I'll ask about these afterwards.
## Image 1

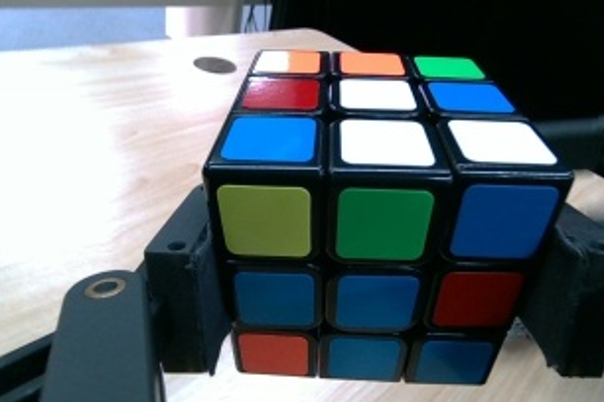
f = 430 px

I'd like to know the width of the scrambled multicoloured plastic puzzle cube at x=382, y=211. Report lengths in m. 0.059
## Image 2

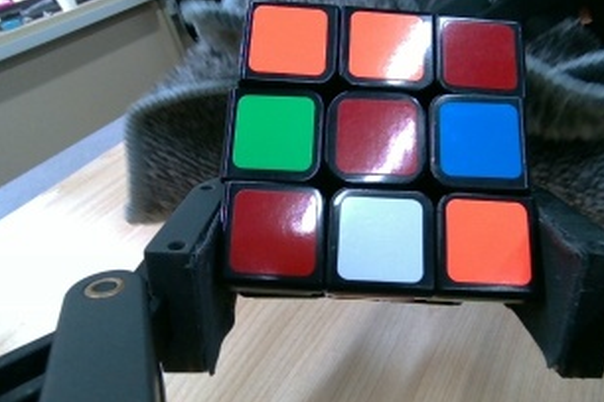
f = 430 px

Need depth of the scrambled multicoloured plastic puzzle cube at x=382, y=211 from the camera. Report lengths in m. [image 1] 0.073
